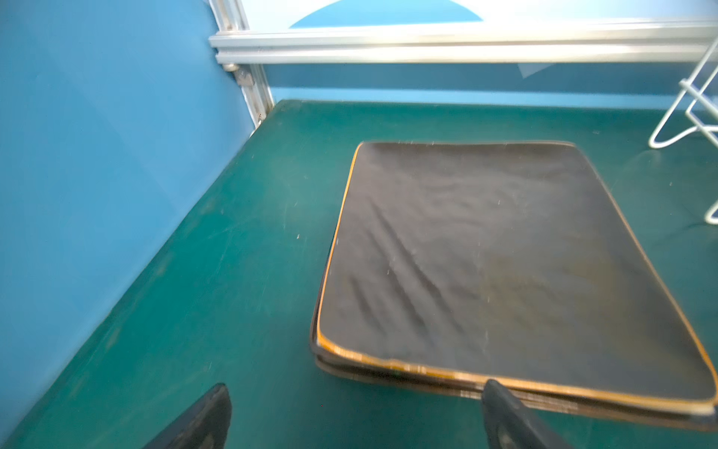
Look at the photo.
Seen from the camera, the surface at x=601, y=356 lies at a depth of 125 mm.
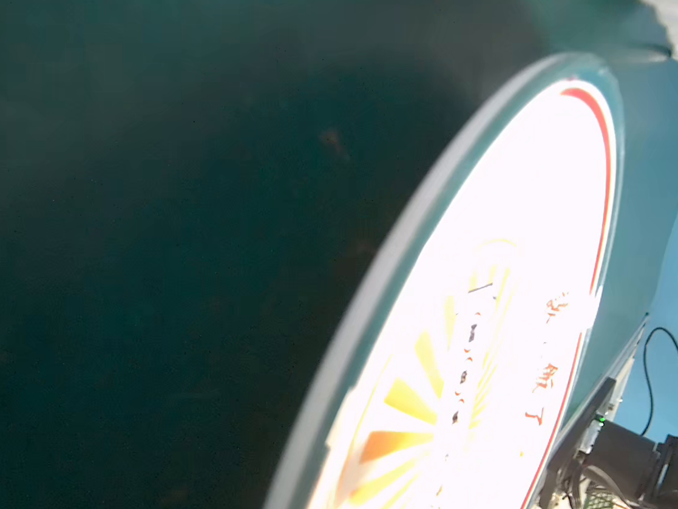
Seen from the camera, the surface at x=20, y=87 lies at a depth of 46 mm.
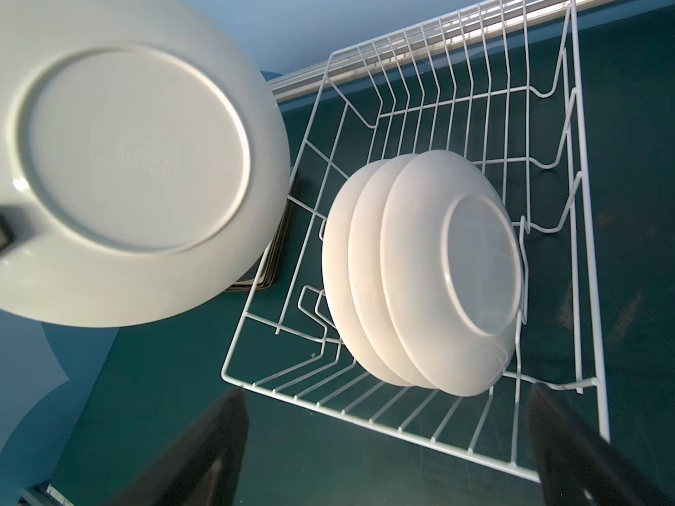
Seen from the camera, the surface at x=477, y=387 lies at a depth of 251 mm.
